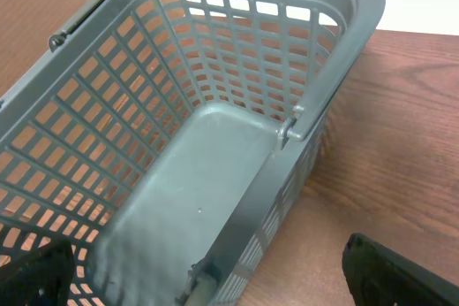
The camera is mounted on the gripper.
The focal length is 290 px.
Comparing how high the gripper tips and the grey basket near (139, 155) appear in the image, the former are lower.
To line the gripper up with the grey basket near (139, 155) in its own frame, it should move 11.1 cm to the left and 14.4 cm down.
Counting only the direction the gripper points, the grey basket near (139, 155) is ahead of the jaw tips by 34.1 cm.
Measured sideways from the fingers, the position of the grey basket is 11.1 cm to the left.
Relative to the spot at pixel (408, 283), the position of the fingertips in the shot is higher.
